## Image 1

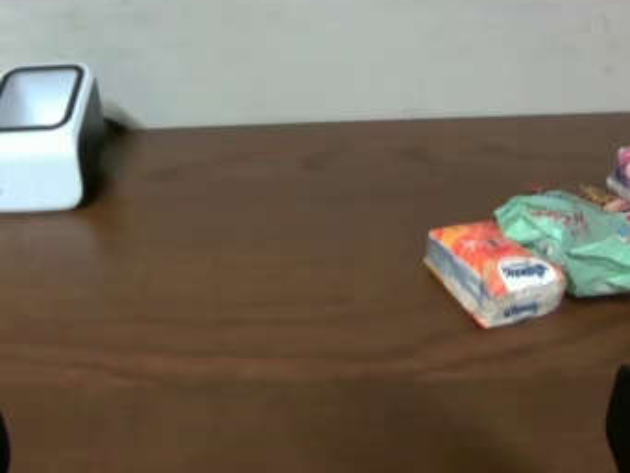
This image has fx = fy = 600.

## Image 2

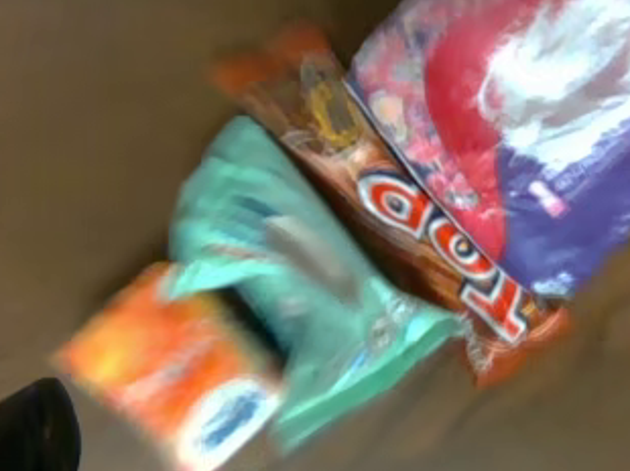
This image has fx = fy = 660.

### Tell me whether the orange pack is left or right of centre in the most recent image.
left

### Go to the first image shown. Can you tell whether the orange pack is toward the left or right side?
right

